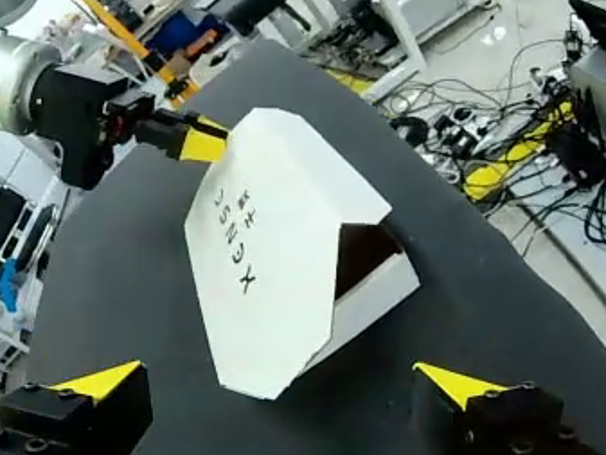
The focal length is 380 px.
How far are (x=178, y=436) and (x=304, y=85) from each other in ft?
1.43

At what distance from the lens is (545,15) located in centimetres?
136.0

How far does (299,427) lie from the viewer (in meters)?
0.23

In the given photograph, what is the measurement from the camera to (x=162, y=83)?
3.68m

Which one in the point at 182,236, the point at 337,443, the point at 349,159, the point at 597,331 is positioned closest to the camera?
the point at 337,443

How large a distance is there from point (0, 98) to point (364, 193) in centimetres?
31.2

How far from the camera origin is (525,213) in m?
0.93

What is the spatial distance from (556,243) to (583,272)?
0.374ft

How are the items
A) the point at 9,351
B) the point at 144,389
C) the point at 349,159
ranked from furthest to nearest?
the point at 9,351 → the point at 349,159 → the point at 144,389

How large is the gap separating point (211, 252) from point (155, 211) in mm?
254

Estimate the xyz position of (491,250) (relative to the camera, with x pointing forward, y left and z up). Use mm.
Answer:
(225, -123, -15)

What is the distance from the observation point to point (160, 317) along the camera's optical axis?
37.2 centimetres

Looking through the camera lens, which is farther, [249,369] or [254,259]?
[254,259]

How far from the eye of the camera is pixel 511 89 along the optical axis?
1.26 m

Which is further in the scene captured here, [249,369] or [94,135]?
[94,135]

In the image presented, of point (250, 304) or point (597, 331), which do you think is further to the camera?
point (597, 331)

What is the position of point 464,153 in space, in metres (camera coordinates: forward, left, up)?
(1.196, -0.552, 0.251)

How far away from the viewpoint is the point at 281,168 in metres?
0.26

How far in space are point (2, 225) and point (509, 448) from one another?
6.736 feet

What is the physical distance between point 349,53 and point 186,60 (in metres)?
2.70

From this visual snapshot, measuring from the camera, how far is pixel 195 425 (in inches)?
10.65

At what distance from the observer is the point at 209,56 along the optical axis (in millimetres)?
2394

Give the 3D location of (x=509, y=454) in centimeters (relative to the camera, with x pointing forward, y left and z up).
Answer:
(6.1, -4.4, -4.7)
